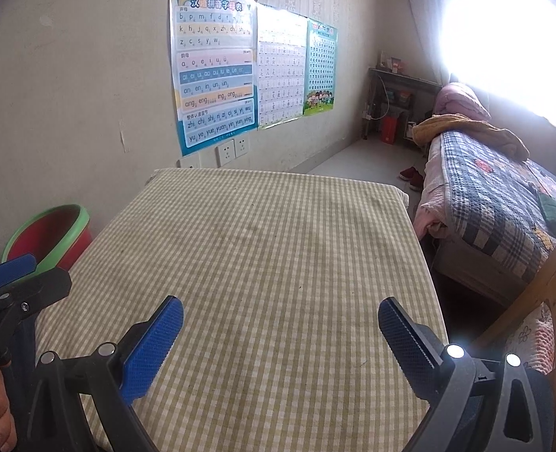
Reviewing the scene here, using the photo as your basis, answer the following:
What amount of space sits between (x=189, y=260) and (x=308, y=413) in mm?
238

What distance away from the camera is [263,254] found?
0.322 metres

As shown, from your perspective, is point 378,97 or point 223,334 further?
point 378,97

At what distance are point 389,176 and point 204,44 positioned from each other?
1.402m

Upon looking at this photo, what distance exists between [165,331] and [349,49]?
1.953 m

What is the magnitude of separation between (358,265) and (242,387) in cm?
20.8

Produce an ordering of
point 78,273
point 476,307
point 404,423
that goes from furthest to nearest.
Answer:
1. point 476,307
2. point 78,273
3. point 404,423

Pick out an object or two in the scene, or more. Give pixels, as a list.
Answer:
- plaid quilt (508, 199)
- bin (53, 235)

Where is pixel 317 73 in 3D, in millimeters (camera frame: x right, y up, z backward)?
(229, 888, -1199)

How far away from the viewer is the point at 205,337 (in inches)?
8.85

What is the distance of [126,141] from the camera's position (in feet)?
1.853

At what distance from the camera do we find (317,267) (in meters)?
0.304

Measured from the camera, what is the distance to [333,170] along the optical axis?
5.158 feet

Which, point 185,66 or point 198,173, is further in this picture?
point 185,66

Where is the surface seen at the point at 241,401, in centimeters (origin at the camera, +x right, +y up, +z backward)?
(-3.3, -15.5, -17.2)

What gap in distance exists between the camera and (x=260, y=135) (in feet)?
3.420

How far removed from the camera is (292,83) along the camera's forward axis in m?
1.065

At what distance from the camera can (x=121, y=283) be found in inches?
10.69
